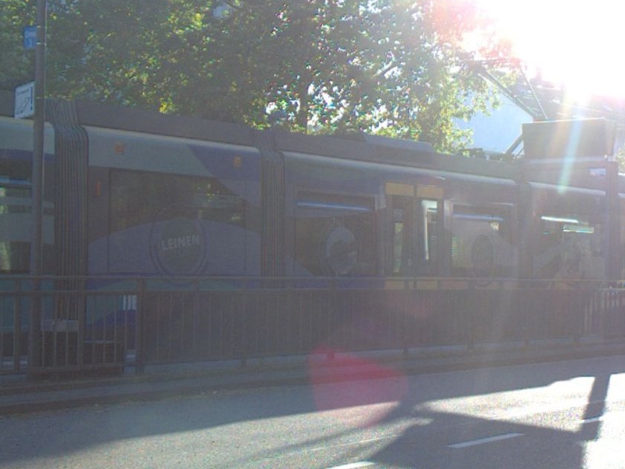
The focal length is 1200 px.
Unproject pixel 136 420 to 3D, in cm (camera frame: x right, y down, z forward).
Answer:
(-153, 155, 1074)

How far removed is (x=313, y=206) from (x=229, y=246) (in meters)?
1.85

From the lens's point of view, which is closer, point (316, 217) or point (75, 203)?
point (75, 203)

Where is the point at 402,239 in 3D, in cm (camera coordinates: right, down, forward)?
(147, 8, 1950)

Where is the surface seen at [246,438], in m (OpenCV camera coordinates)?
(-0.52, 1.57, 9.78)

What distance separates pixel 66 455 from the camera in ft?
29.3

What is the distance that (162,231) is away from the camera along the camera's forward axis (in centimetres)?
1603

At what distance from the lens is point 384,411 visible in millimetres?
11558

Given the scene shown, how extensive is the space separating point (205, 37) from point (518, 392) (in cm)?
2915

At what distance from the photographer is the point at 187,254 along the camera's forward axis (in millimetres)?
16301

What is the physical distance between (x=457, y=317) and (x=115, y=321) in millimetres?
4501

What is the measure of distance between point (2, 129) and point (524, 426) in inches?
281

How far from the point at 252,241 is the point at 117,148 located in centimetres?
255

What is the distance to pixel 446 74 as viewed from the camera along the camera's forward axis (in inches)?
1606

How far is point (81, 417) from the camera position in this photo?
35.5 feet

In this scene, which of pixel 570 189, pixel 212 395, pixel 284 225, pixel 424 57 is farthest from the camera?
pixel 424 57

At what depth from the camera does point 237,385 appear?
41.3 ft

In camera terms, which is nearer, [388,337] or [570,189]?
[388,337]

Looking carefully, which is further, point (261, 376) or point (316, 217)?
point (316, 217)

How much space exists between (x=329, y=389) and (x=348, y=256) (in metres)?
5.56

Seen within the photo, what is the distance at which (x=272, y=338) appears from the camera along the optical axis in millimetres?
13719

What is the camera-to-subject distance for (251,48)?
139 feet

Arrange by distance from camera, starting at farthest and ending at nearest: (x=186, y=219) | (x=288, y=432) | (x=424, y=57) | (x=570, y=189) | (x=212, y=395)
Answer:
(x=424, y=57) → (x=570, y=189) → (x=186, y=219) → (x=212, y=395) → (x=288, y=432)
